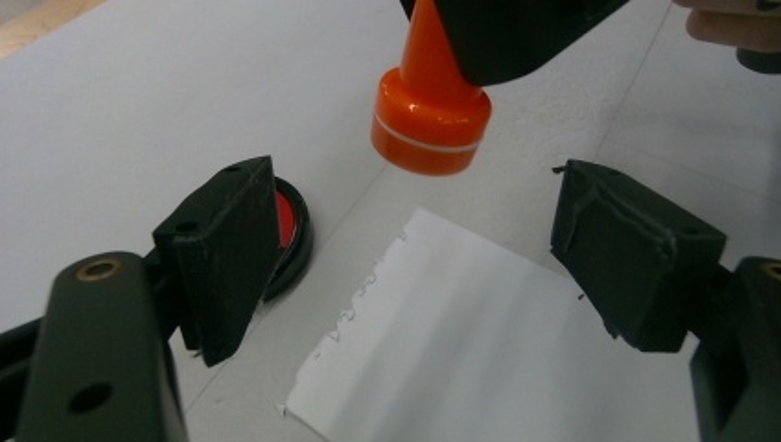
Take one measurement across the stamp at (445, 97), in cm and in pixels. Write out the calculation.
Actual size: about 2.3 cm
Endpoints: (389, 72), (488, 117)
Apparent size = sqrt((488 - 389)^2 + (117 - 72)^2) = 109 px
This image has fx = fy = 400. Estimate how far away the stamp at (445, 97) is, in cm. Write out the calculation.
Depth = focal length * actual size / apparent size = 400 * 2.3 / 109 = 8.4 cm
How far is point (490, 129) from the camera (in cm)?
22.6
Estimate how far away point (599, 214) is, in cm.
7.8
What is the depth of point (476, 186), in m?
0.205
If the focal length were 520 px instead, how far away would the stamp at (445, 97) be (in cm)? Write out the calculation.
Depth = focal length * actual size / apparent size = 520 * 2.3 / 109 = 11.0 cm
